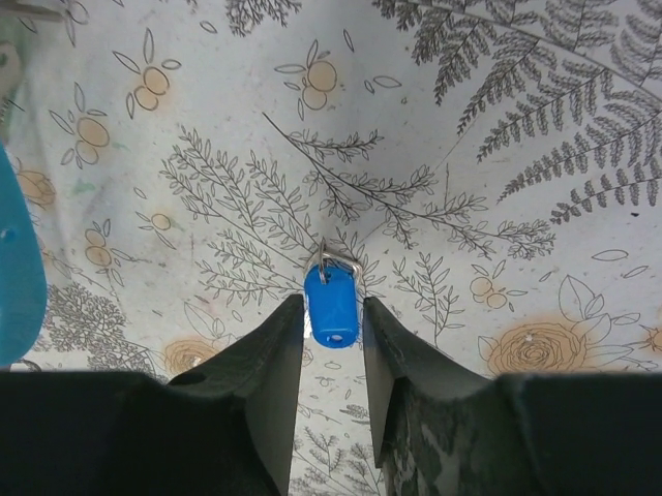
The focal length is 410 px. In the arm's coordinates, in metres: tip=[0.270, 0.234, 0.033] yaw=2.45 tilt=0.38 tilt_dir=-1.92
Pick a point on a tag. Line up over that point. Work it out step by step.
Tag: pixel (332, 310)
Spot straight below the gripper: (342, 263)
Gap right in the image ~ -0.003 m
Gap up in the image ~ -0.020 m
Image right, in the arm's axes = (cos(yaw), sin(yaw)) = (cos(2.45), sin(2.45)) = (-0.770, 0.638)
Image up, in the arm's axes = (-sin(yaw), cos(yaw)) = (-0.638, -0.770)
Move = gap right * image right + gap up * image up = -0.003 * (-0.770, 0.638) + (-0.020) * (-0.638, -0.770) = (0.015, 0.013) m
Target = tip + move = (0.270, 0.234) + (0.015, 0.013) = (0.285, 0.247) m
Length of the move = sqrt(0.015**2 + 0.013**2) = 0.01985 m
Lined up before the move (within 0.02 m)? 0.01985 < 0.02, so yes
